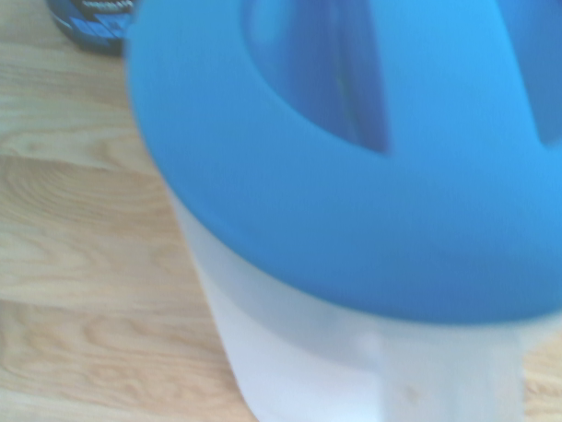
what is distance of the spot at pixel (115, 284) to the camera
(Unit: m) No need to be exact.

0.35

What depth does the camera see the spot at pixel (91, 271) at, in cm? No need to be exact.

35

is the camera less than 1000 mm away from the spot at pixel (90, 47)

Yes.

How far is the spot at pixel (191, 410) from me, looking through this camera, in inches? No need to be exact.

12

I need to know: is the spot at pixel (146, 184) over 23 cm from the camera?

Yes.

